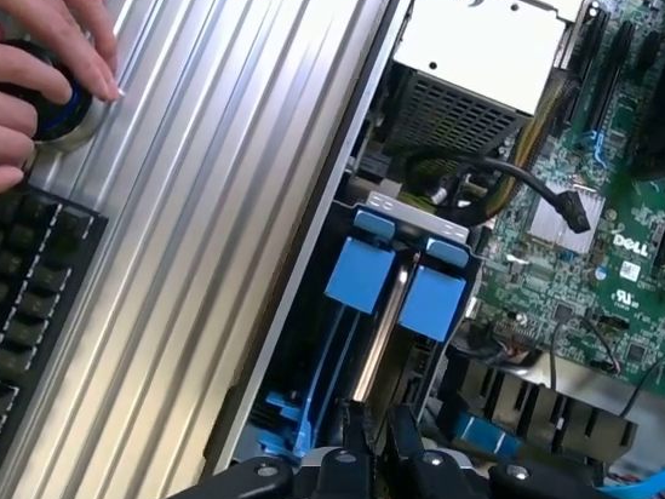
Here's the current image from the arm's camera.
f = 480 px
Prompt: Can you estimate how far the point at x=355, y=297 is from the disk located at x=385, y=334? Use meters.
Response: 0.022 m

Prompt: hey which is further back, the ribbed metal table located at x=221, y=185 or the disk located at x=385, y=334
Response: the ribbed metal table

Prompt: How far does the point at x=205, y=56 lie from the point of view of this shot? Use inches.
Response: 14.4 in

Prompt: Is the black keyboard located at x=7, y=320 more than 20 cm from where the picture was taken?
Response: yes

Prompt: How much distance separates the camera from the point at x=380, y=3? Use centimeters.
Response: 37.1 cm

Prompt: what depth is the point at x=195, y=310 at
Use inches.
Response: 13.9 in

